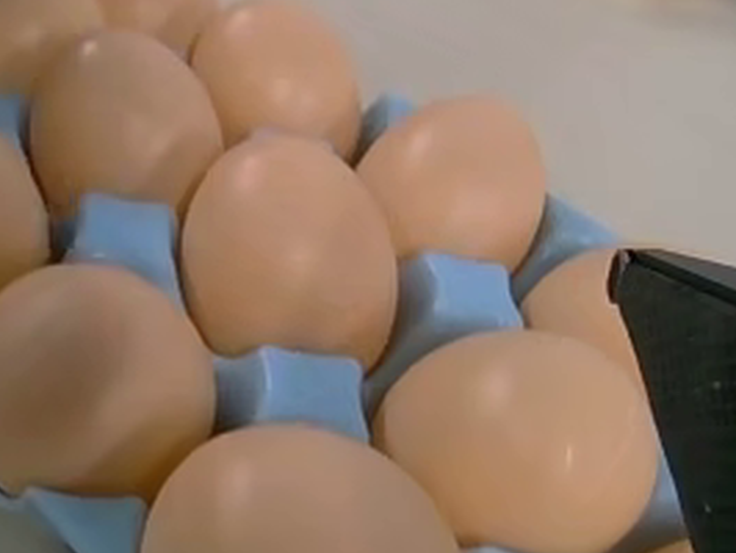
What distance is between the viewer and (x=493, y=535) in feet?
0.587

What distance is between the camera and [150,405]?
167mm

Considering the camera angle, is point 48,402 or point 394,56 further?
point 394,56

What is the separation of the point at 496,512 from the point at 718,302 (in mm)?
95

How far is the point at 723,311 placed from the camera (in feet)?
0.298

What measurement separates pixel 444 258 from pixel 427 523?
73mm

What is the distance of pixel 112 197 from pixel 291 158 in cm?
3.6

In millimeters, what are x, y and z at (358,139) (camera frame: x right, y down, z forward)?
(-3, -33, 266)

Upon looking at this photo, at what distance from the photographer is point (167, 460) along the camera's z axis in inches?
6.60

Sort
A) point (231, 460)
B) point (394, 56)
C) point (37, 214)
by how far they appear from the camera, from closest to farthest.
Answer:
point (231, 460) → point (37, 214) → point (394, 56)

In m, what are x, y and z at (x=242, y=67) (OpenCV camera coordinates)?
(-0.029, -0.048, 0.250)

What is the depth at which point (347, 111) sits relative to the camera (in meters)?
0.261

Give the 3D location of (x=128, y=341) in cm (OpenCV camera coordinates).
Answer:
(-3.7, 1.0, 16.9)

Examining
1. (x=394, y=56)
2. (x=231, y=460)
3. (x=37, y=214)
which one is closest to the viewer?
(x=231, y=460)

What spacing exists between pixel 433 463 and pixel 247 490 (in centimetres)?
4.1

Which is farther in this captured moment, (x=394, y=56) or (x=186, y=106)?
(x=394, y=56)

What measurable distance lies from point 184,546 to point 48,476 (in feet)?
0.090

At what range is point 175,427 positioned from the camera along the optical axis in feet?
0.555

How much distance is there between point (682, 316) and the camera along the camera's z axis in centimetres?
9.8

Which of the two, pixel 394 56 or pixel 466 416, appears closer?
pixel 466 416

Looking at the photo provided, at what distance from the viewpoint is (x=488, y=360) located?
19.1 centimetres

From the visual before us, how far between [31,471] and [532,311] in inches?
4.12

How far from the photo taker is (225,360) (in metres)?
0.195
